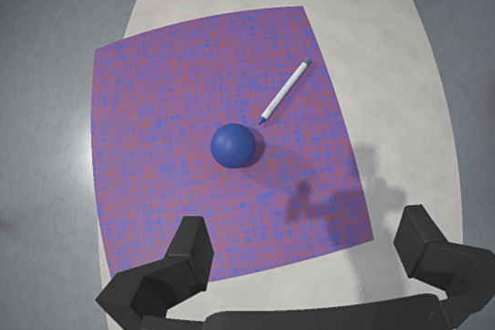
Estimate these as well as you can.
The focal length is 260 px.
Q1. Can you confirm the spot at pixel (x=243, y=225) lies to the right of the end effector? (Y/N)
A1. N

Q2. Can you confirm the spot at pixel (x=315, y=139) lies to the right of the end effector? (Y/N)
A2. Y

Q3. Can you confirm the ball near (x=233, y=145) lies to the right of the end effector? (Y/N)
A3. N

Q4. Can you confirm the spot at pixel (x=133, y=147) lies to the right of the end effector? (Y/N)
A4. N

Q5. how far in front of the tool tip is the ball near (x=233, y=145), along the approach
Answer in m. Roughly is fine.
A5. 0.18

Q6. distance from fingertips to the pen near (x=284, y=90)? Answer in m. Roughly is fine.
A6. 0.29

